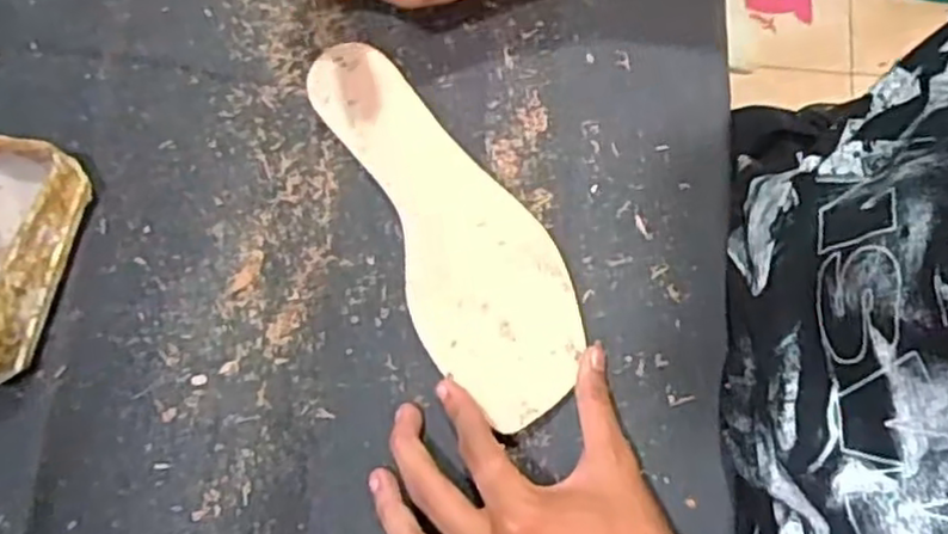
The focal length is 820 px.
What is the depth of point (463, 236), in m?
0.460
